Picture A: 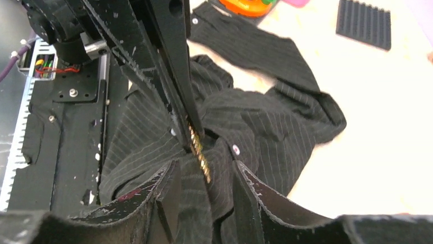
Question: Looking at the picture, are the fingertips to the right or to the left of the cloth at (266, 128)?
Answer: left

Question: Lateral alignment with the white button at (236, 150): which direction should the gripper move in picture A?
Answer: right

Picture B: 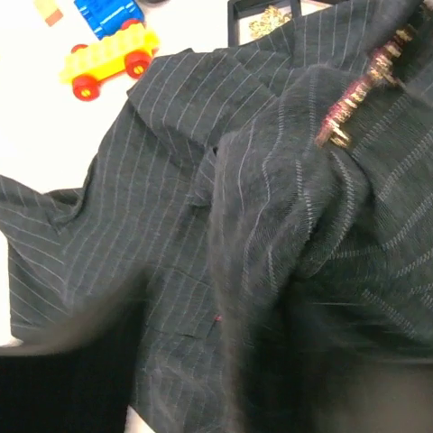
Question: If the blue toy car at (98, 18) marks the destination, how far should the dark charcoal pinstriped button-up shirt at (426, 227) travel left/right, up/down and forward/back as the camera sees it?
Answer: left by 7.2 in, up by 8.6 in, forward by 12.7 in

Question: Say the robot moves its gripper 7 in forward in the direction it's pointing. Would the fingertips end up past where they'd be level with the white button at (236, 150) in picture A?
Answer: yes

